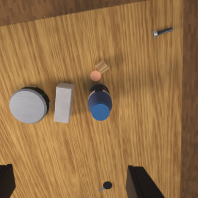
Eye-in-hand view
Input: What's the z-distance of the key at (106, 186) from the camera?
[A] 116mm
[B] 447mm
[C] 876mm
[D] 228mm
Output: B
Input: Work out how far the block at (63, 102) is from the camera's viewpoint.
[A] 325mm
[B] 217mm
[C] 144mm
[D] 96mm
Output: A
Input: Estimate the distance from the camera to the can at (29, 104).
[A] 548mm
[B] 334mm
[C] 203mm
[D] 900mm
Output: B
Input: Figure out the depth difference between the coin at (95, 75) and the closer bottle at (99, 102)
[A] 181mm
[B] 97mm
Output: B
